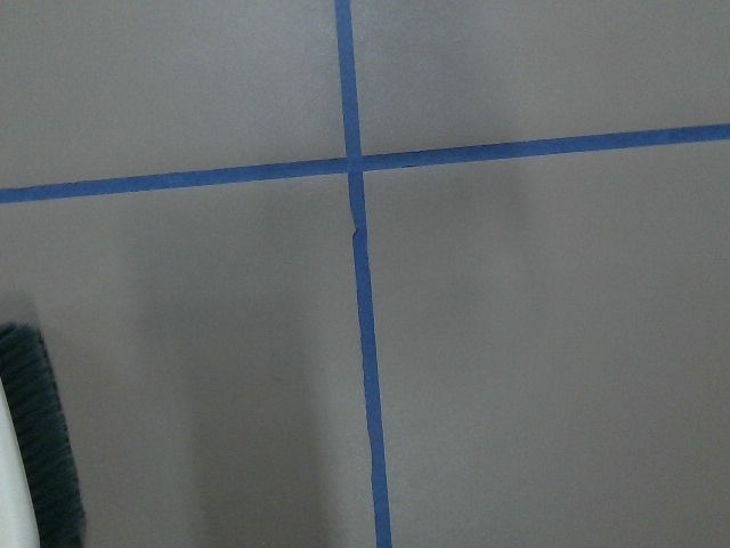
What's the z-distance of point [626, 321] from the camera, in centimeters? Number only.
34.0

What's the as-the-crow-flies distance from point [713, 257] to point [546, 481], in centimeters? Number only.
18.0

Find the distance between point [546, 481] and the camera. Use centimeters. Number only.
34.4

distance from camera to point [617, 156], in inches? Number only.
13.3

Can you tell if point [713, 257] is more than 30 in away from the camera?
No

